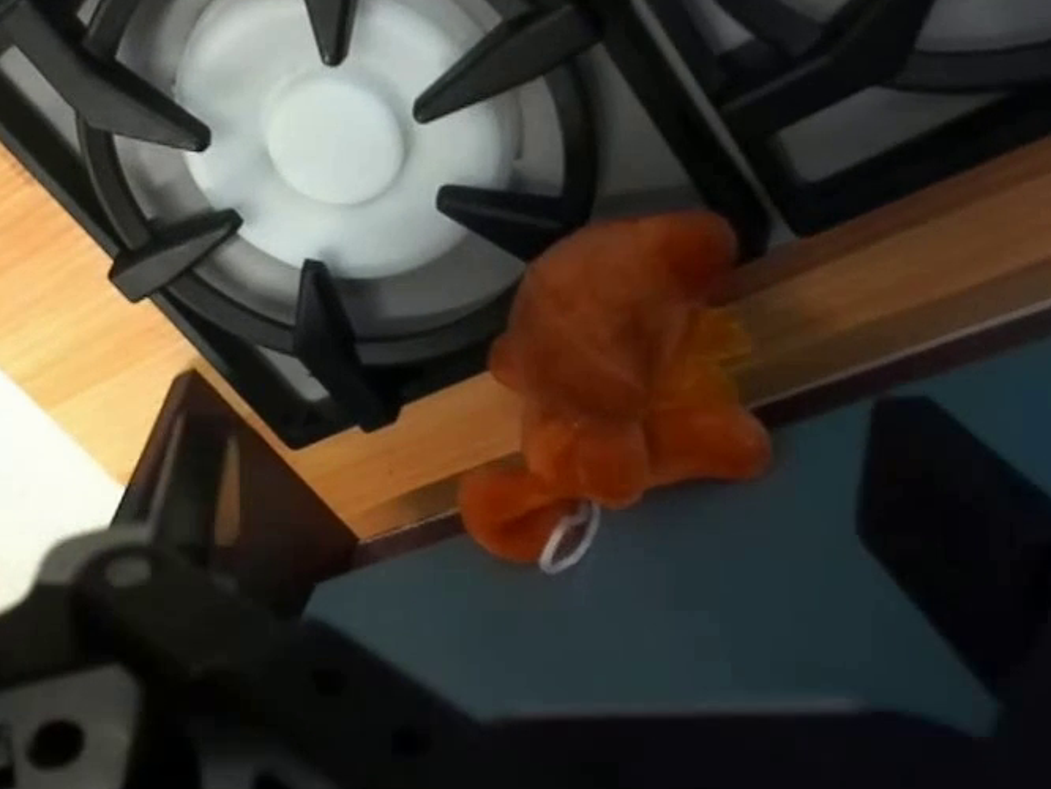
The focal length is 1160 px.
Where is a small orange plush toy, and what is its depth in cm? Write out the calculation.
Location: (614, 346)
Opposite edges: (574, 236), (620, 506)
Size in the image = sqrt((620 - 574)^2 + (506 - 236)^2) = 274 px
True size ≈ 5.3 cm
Distance from the camera = focal length * true size / size in the image = 1160 * 5.3 / 274 = 22.4 cm
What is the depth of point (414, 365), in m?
0.283
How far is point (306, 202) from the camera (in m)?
0.265
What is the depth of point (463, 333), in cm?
27.1
